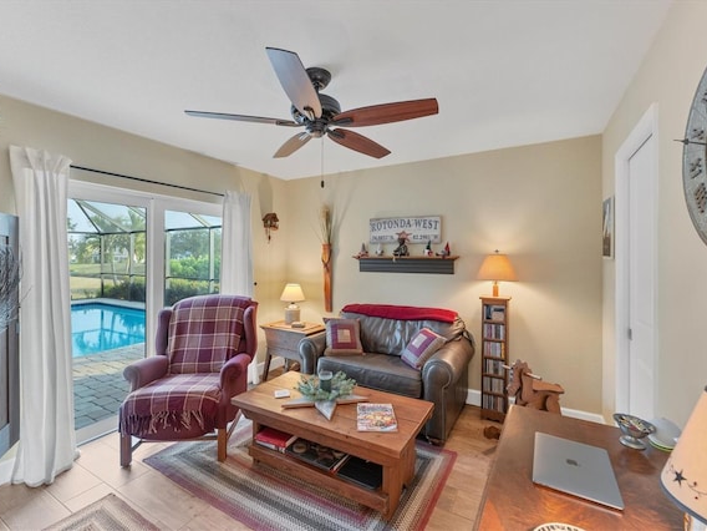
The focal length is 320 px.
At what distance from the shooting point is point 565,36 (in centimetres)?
151

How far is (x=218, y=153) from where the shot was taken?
3264mm

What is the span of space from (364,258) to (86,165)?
2.59 metres

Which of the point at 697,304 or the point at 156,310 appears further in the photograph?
the point at 156,310

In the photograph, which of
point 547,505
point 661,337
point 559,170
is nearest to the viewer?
point 547,505

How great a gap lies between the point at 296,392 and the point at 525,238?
240 cm

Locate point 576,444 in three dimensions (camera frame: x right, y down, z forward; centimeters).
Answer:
(79, 63, 110)

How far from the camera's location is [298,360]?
11.0 feet

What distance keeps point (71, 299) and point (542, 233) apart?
388 cm

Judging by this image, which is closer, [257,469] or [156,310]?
[257,469]

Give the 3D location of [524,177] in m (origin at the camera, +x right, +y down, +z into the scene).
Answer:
(1.59, -0.81, 2.91)

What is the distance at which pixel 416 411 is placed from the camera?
198 cm

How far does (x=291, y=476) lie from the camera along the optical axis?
2056 mm

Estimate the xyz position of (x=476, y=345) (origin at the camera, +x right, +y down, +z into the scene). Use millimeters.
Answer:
(1225, 799, 3131)

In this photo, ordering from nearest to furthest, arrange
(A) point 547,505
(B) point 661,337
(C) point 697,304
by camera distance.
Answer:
(A) point 547,505, (C) point 697,304, (B) point 661,337

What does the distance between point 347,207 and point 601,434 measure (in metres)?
3.17

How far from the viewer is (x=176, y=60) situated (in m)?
1.74

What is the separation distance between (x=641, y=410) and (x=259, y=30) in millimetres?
3000

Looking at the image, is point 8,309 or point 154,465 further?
point 154,465

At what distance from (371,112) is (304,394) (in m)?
1.72

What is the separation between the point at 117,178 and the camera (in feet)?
8.71

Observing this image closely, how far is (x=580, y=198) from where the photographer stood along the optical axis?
8.83ft

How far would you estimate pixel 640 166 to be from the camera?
1.85 metres
